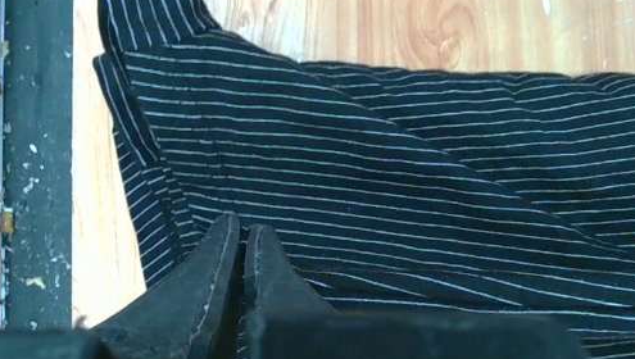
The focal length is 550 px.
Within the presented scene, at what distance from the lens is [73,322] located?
225 mm

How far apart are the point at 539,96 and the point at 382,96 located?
0.069 metres

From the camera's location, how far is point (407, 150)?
232 millimetres

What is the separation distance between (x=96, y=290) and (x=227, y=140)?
85 millimetres

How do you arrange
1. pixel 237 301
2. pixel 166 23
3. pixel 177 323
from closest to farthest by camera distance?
pixel 177 323
pixel 237 301
pixel 166 23

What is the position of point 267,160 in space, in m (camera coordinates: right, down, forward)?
(-0.021, -0.008, 0.226)

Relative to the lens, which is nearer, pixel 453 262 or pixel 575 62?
pixel 453 262

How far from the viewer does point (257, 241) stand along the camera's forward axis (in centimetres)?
12.3

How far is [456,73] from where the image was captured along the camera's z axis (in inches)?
9.82

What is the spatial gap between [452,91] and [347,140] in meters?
0.054

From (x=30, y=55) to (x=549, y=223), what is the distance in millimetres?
242

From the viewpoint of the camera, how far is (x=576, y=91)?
25.1 centimetres

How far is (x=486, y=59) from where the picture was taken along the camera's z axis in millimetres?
252

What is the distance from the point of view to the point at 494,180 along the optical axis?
0.242 metres

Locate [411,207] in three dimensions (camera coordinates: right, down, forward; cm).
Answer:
(3.9, 1.1, 23.5)

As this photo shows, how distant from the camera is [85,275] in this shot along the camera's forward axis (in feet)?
0.742

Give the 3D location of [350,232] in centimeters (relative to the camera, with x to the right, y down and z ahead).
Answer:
(1.3, 2.2, 23.3)

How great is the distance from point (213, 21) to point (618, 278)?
0.192 metres

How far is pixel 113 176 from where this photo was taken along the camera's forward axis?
0.229m

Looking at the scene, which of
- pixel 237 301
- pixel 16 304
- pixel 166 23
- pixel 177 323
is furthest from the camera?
pixel 16 304

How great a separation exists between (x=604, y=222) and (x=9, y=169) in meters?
0.265

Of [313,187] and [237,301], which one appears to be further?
[313,187]
